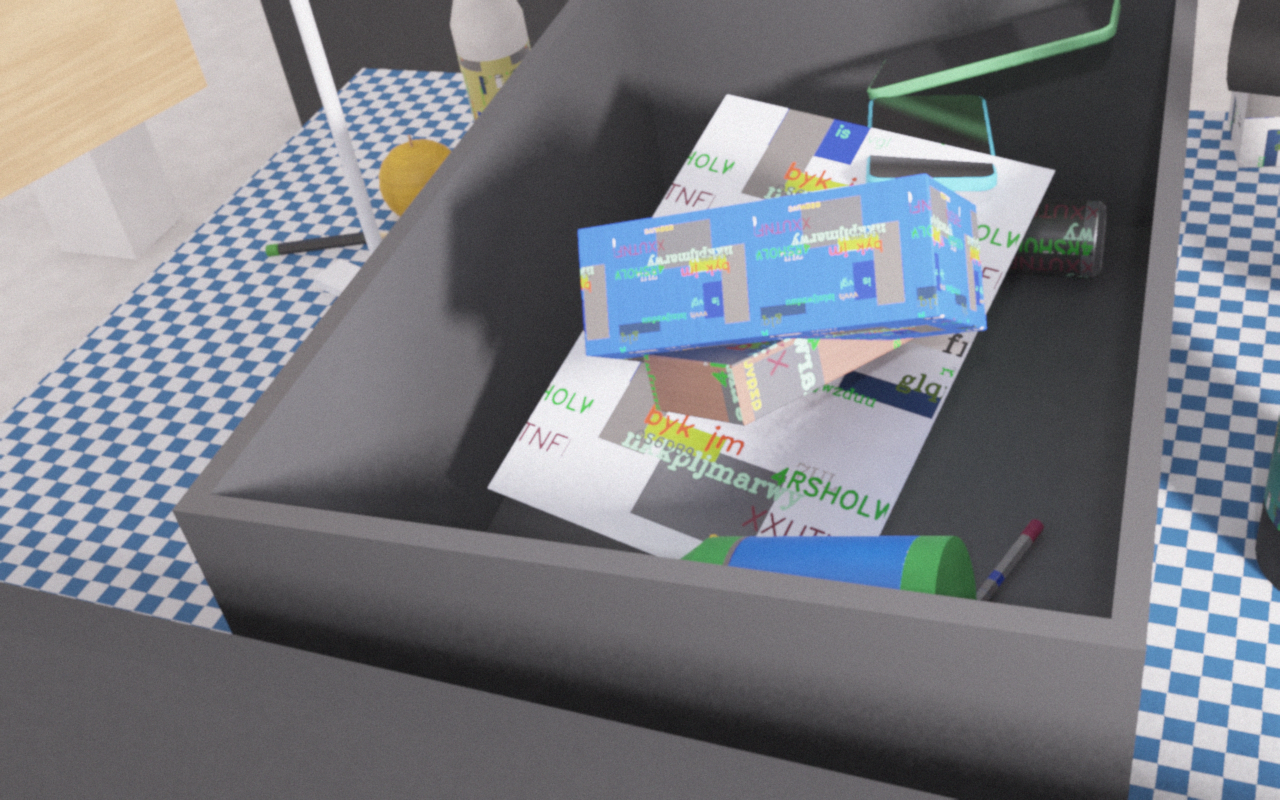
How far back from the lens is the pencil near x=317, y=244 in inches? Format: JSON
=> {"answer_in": 46.7}
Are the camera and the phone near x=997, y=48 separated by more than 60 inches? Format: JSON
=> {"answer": false}
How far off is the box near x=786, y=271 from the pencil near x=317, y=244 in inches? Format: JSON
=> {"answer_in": 25.3}
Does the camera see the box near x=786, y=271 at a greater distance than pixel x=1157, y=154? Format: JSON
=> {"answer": false}
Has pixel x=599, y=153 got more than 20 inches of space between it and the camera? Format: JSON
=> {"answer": true}
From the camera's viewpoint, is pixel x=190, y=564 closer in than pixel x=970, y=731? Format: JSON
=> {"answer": false}
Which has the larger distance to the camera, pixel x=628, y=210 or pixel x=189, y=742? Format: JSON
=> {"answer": "pixel x=628, y=210"}
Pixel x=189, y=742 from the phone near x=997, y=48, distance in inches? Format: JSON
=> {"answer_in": 25.8}
